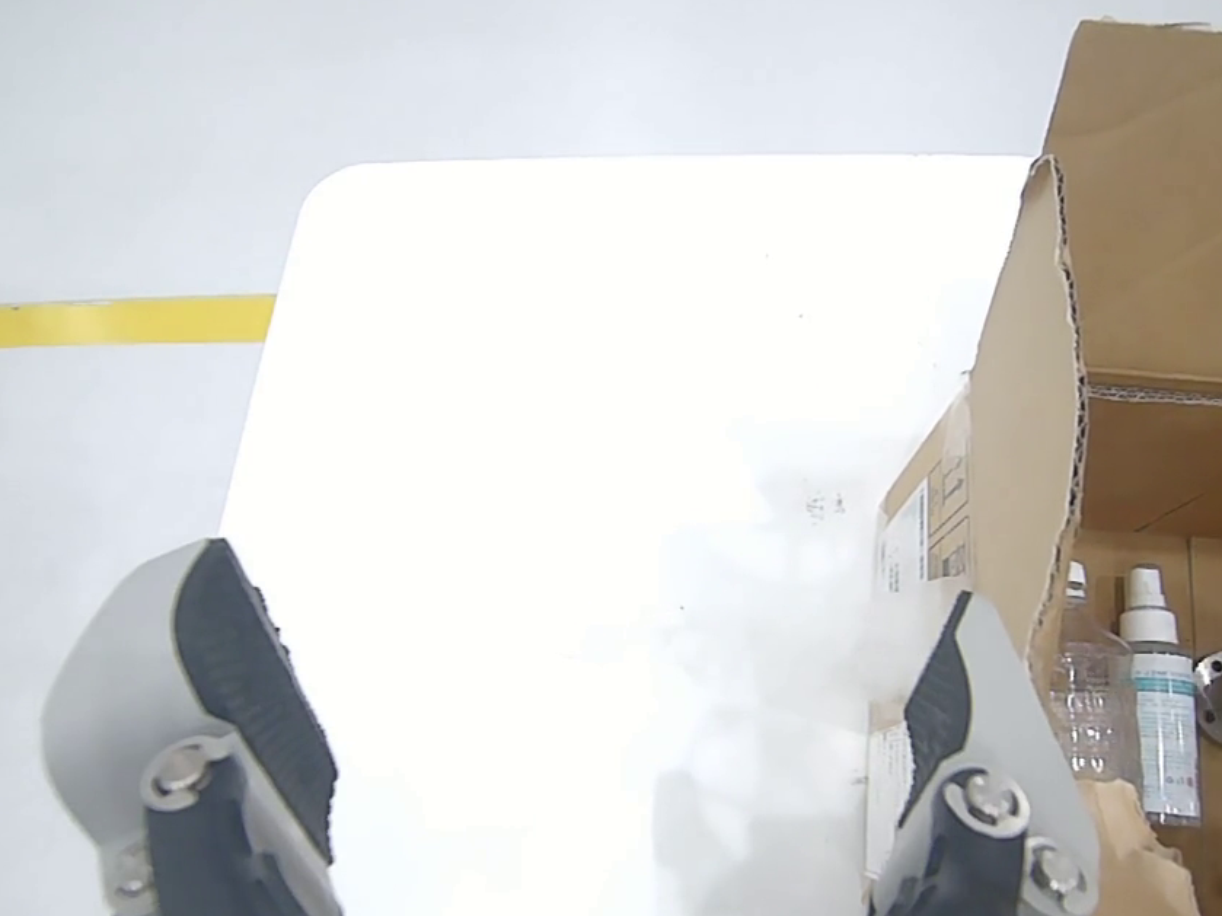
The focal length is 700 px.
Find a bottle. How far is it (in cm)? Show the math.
Pixel: (1160, 661)
Edges: (1146, 567), (1179, 824)
Span in the image = √((1179 - 1146)² + (824 - 567)²) = 259 px
Real span ≈ 13.9 cm
Depth = focal length × real span / span in the image = 700 × 13.9 / 259 = 37.6 cm
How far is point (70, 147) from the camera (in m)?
1.443
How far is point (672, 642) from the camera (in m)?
0.429
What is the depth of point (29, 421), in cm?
125.8
